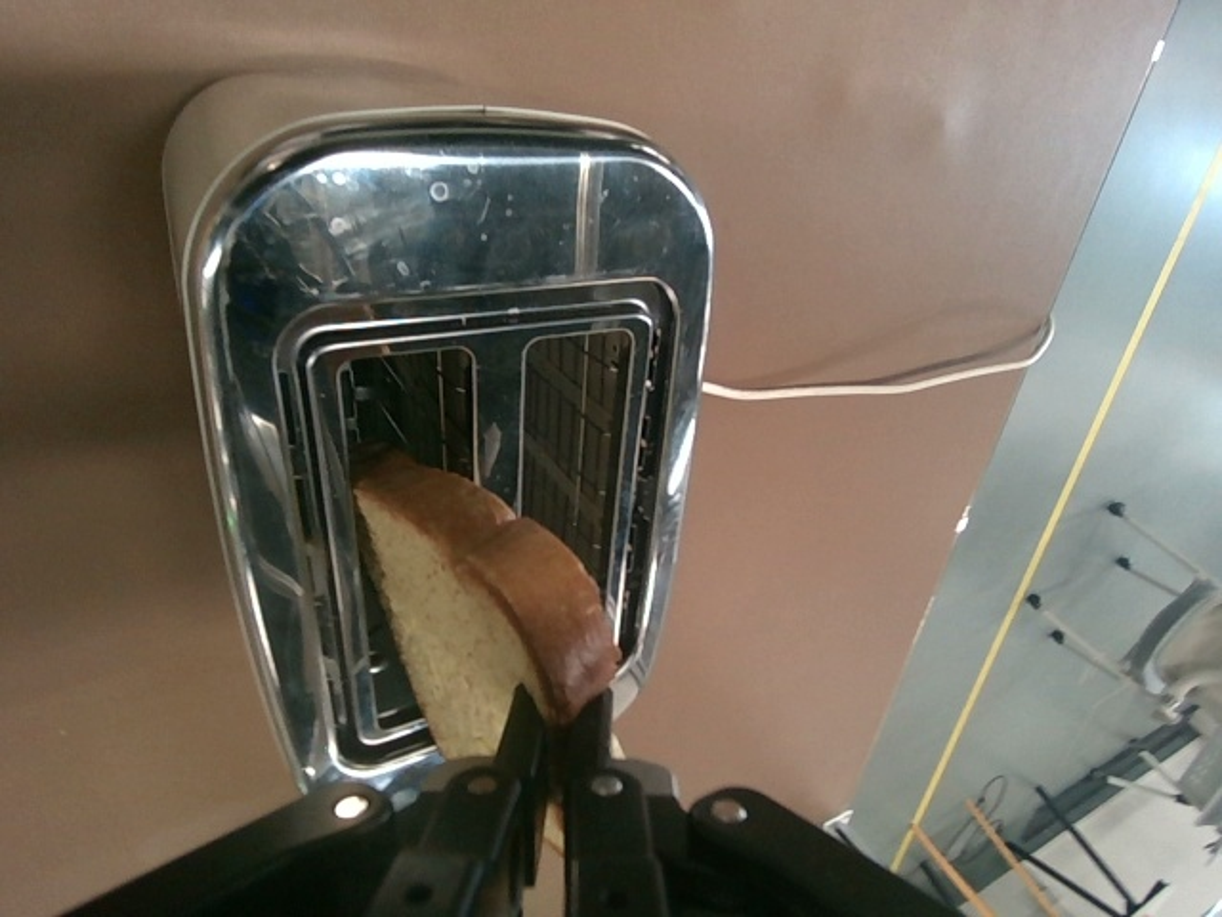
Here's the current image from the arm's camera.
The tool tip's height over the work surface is 11 inches.
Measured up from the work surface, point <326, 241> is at 7 inches.
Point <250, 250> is 7 inches above the work surface.
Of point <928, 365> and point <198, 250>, point <198, 250> is higher.
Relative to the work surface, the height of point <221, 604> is 0 inches.
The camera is 15 inches above the work surface.
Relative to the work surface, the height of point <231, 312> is 7 inches.
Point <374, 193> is 7 inches above the work surface.
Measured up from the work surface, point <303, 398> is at 7 inches.
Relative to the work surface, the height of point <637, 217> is 7 inches.
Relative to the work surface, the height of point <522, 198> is 7 inches.
